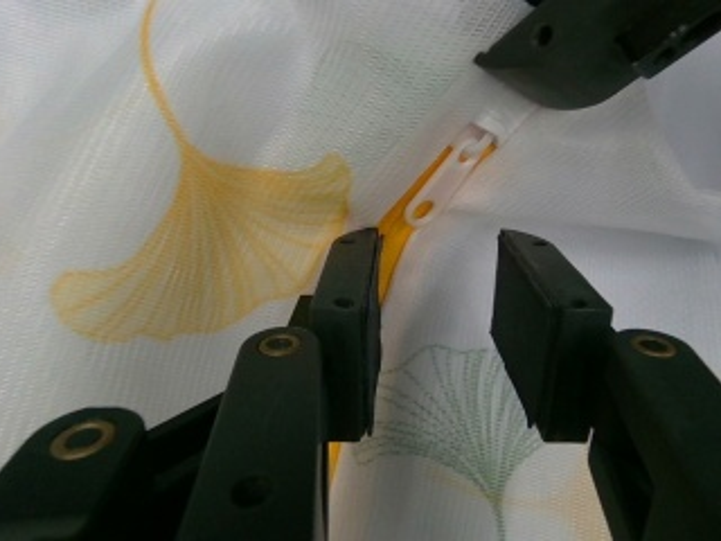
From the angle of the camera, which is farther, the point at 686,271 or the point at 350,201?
the point at 686,271

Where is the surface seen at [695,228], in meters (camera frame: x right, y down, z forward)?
(0.089, -0.011, 0.122)

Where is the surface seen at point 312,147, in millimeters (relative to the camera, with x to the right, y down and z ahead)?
(-10, -25, 103)

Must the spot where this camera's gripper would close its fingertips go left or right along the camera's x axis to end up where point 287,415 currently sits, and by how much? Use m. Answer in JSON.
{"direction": "left", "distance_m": 0.028}

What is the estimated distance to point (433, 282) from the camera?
0.111 m

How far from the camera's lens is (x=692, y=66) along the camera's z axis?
0.152 m

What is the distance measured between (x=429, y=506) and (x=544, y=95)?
0.087 m

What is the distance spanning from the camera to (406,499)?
0.347ft

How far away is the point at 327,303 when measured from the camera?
67 mm

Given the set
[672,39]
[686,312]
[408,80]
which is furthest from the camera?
[686,312]

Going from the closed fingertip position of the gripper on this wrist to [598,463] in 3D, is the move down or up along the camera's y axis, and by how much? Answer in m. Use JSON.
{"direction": "down", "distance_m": 0.024}

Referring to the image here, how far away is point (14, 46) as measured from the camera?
4.60 inches

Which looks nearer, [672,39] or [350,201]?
[672,39]

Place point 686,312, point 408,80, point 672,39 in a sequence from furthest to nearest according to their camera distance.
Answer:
point 686,312 > point 408,80 > point 672,39

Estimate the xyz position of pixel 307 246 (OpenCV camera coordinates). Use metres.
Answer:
(-0.012, -0.005, 0.111)

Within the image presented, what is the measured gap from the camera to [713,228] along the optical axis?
0.124 m

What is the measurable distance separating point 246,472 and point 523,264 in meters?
0.049

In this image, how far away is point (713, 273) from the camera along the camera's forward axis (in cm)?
12.9

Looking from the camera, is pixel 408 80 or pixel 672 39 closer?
pixel 672 39

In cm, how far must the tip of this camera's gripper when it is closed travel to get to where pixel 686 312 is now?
7.1

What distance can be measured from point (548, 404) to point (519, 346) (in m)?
0.011

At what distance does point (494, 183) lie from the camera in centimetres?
10.4

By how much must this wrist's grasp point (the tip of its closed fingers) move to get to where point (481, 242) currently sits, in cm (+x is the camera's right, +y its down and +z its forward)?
(0.8, -0.9, 0.1)

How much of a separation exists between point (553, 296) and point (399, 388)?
57mm

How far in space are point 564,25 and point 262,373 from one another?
68 millimetres

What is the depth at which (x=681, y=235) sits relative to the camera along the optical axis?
124mm

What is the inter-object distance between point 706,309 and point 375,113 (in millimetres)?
105
